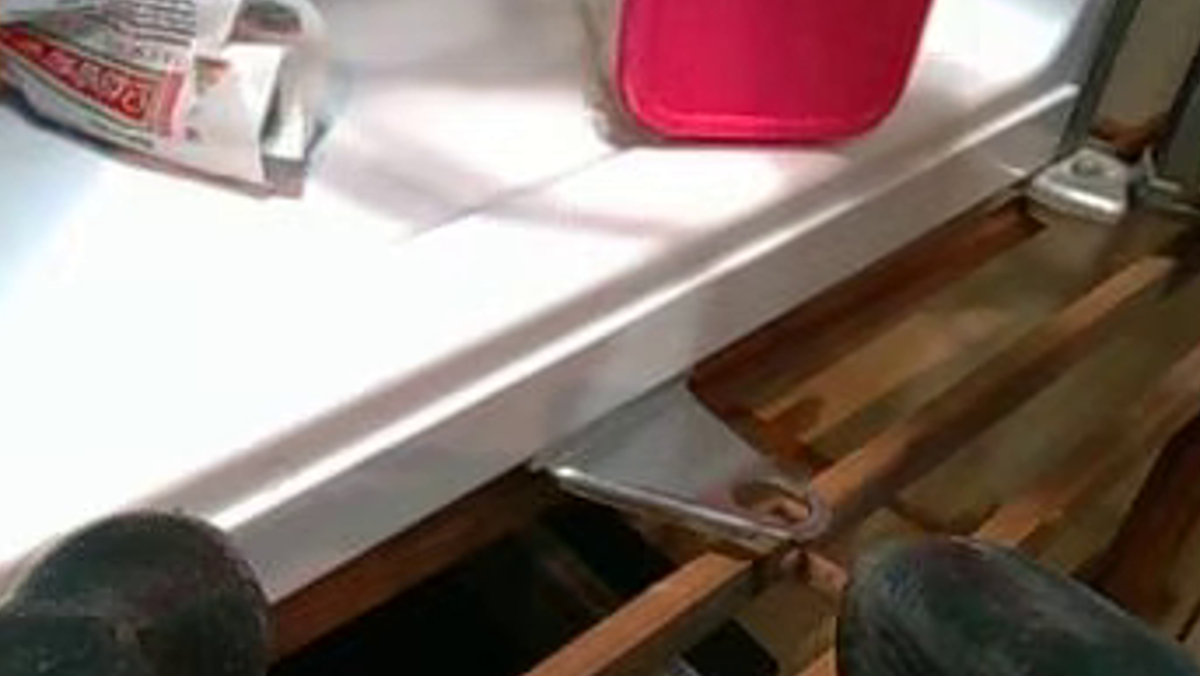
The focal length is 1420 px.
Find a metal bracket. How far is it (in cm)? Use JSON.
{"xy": [655, 457], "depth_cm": 26.5}
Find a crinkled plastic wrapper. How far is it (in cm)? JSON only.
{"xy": [183, 54], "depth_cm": 24.8}
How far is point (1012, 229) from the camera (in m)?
0.382
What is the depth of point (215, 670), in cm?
9.2
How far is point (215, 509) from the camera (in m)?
0.202
